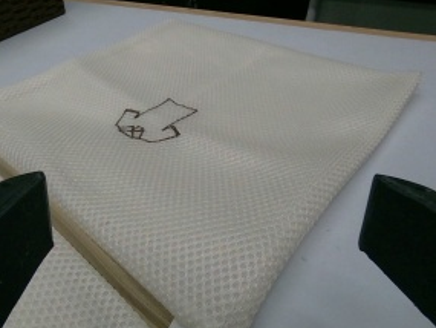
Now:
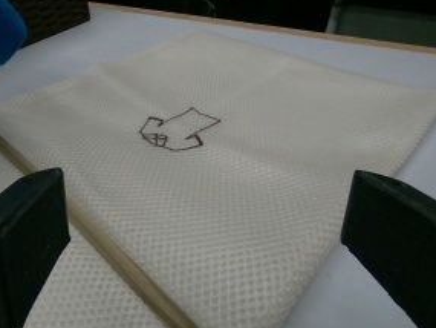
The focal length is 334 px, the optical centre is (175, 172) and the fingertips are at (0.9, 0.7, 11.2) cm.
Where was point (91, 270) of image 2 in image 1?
[66, 265]
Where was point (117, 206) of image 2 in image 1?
[92, 199]
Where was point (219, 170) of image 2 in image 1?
[195, 160]
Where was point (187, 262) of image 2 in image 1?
[162, 253]
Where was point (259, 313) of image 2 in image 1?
[234, 299]
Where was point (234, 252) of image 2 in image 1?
[210, 240]
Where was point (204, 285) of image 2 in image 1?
[179, 275]
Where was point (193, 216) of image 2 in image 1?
[169, 207]
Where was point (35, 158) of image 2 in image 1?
[8, 155]
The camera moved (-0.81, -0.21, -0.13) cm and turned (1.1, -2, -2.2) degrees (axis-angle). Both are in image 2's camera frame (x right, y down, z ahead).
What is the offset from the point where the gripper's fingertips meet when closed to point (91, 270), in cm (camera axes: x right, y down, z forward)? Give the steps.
In image 1: (66, 265)
Lens distortion: small
Without the rotation = (66, 265) rotated by (-1.1, 2, 2.2) degrees = (75, 267)
Disparity in x = 75 - 91 = -16 px
Pixels from centre = 75 - 175 = -100 px
Depth = (focal length × move right - pixels from centre × move ahead) / disparity = (334 × (-0.81) - (-100) × (-0.13)) / (-16) = (-270.54 - 13) / (-16) = -283.54 / (-16) = 17.7 cm
Right of the camera = (x - centre x) × depth / focal length = (91 - 175) × 17.7 / 334 = -4.5 cm
Down from the camera = (y - centre y) × depth / focal length = (270 - 172) × 17.7 / 334 = 5.2 cm
Offset = (right, down, depth) - fingertips = (-4.5, 5.2, 17.7) - (0.9, 0.7, 11.2) = (-5.4, 4.5, 6.5) cm
Would closing now pinch that exact spot? no
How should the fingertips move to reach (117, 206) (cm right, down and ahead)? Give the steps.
In image 1: (92, 199)
Lens distortion: small
Without the rotation = (92, 199) rotated by (-1.1, 2, 2.2) degrees = (103, 202)
Disparity in x = 103 - 117 = -14 px
Pixels from centre = 103 - 175 = -72 px
Depth = (focal length × move right - pixels from centre × move ahead) / disparity = (334 × (-0.81) - (-72) × (-0.13)) / (-14) = (-270.54 - 9.36) / (-14) = -279.9 / (-14) = 20.0 cm
Right of the camera = (x - centre x) × depth / focal length = (117 - 175) × 20.0 / 334 = -3.5 cm
Down from the camera = (y - centre y) × depth / focal length = (206 - 172) × 20.0 / 334 = 2.0 cm
Offset = (right, down, depth) - fingertips = (-3.5, 2.0, 20.0) - (0.9, 0.7, 11.2) = (-4.4, 1.3, 8.8) cm
Would closing now pinch that exact spot? no
